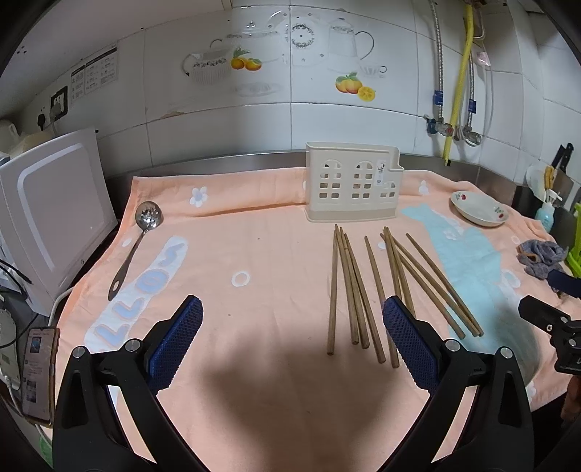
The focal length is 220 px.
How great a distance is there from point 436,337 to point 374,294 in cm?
20.3

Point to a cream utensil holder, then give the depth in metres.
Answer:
[352,181], 0.386 metres

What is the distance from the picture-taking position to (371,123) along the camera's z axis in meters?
0.462

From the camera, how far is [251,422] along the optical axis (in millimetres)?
134

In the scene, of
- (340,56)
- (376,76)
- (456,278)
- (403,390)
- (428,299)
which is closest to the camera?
(403,390)

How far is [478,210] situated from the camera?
0.467 meters

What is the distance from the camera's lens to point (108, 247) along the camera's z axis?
0.350 metres

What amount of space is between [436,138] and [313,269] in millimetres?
530

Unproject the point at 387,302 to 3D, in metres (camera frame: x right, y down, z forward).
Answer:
(0.049, 0.035, 0.104)

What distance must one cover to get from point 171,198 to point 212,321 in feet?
1.062

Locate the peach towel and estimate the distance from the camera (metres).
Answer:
(261, 254), 0.337 metres

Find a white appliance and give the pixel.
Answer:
(47,217)

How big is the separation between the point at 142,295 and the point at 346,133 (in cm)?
50.8

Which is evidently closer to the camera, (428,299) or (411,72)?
(428,299)

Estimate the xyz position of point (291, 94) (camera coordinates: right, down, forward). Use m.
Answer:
(-0.003, -0.297, 0.408)

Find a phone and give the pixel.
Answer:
(38, 370)

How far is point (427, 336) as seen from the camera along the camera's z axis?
0.226 ft

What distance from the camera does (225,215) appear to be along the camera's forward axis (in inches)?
17.76

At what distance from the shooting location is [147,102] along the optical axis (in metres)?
0.353

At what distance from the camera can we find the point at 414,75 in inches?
15.63

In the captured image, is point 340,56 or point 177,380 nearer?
point 177,380

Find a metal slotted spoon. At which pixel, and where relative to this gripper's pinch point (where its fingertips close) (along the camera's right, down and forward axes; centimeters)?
[148, 216], offset (-30.6, -7.5, 27.5)
